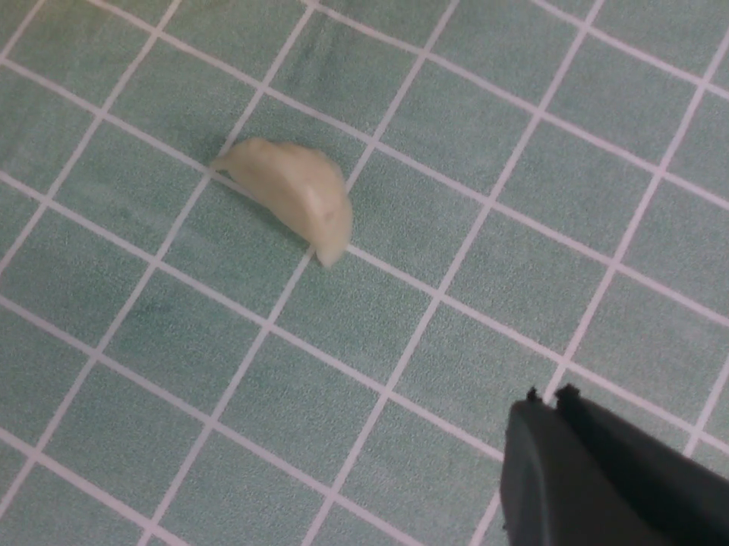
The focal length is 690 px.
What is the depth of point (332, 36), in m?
0.270
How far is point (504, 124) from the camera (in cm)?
26.0
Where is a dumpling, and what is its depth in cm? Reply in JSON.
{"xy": [286, 173], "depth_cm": 23.1}
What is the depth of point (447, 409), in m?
0.240
